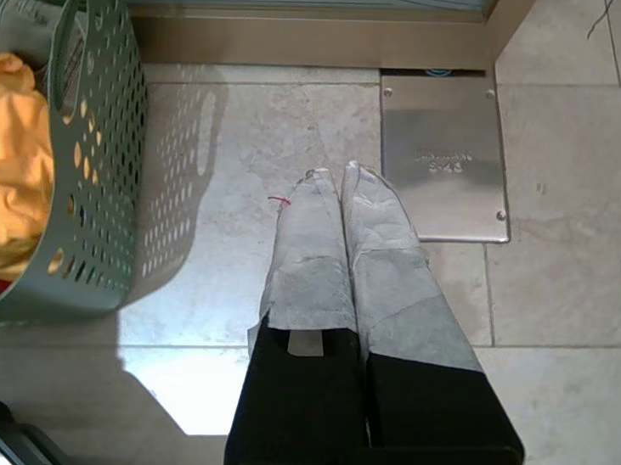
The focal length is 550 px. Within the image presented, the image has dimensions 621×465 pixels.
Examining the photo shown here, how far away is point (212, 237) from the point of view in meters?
0.66

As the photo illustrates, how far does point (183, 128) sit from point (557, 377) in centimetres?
53.1

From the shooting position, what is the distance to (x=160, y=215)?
26.29 inches

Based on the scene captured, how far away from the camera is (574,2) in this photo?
0.72 m

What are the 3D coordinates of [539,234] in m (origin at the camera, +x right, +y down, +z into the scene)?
(0.269, 0.002, 0.657)

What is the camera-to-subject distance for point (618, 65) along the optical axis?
27.72 inches

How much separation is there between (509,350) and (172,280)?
0.40m

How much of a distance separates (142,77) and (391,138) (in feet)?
1.01

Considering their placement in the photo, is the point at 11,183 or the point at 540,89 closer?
the point at 11,183

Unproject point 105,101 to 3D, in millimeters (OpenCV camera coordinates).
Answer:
(-189, -120, 490)

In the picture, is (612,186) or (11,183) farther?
(612,186)

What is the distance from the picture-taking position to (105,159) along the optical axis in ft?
1.65

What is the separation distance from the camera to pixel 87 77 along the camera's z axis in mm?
427

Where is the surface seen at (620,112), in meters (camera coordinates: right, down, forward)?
(0.388, -0.151, 0.690)

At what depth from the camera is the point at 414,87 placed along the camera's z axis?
694 millimetres

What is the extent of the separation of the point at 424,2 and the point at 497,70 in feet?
0.57

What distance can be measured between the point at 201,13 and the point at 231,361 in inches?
15.77

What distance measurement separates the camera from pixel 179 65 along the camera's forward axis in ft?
2.31

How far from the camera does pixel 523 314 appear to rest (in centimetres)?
64.0

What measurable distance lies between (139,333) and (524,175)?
49.8 centimetres
